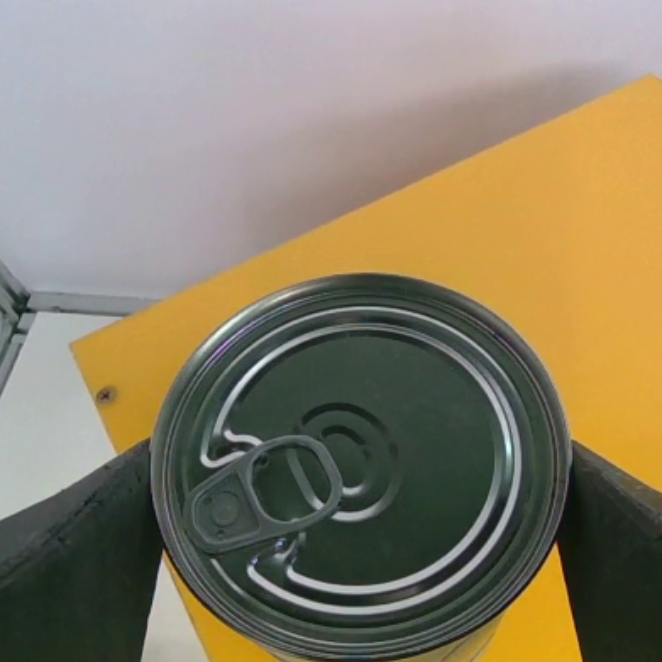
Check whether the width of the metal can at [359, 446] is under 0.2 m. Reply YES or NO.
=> YES.
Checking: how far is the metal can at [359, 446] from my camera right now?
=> Seen from the camera, the metal can at [359, 446] lies at a depth of 13.6 cm.
